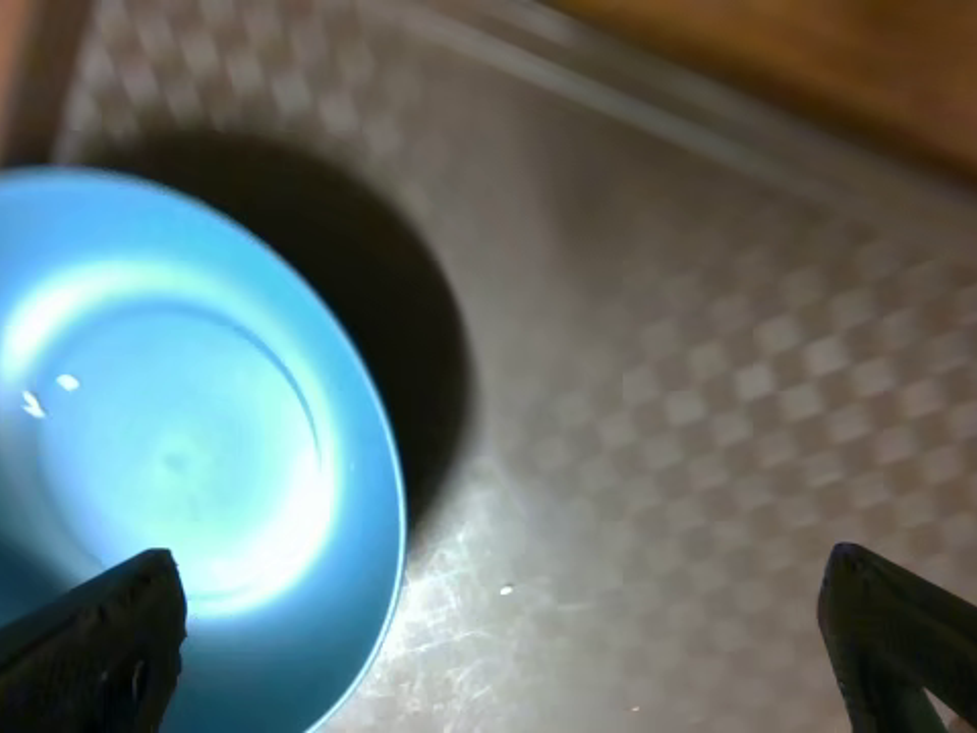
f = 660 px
Distance from the claw tips to the small light-blue bowl at (x=110, y=400) is estimated at 21.1cm.
